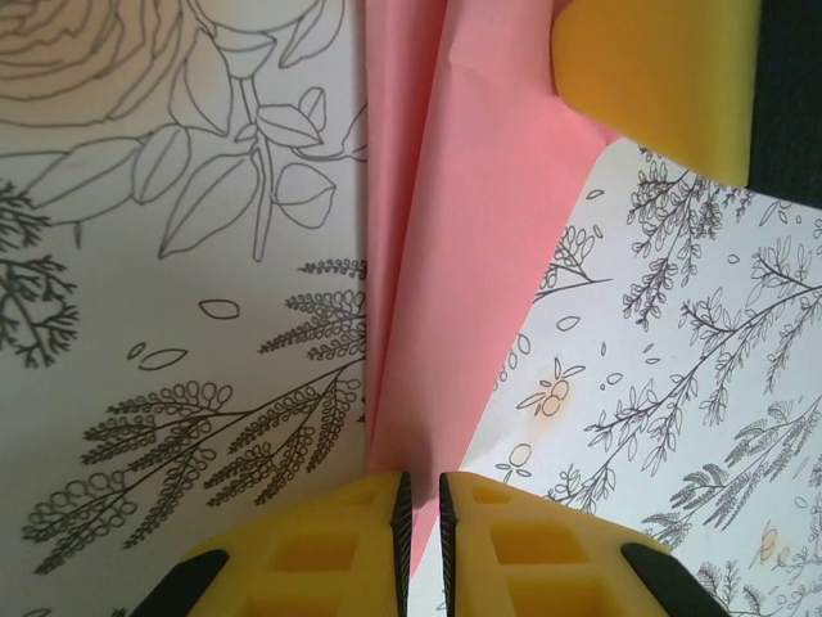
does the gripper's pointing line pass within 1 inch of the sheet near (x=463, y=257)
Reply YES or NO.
NO

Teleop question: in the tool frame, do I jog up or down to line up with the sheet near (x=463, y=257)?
up

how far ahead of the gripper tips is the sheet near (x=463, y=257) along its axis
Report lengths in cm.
approximately 1.4 centimeters

